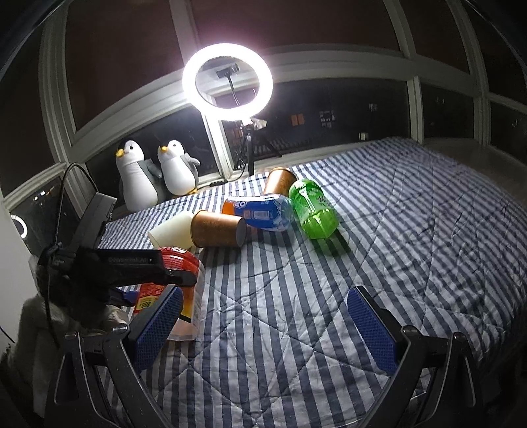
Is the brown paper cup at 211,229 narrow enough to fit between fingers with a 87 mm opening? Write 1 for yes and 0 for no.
1

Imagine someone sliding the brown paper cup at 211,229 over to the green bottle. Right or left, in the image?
right

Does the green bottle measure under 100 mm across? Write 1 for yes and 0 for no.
1

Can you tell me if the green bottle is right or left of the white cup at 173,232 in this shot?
right

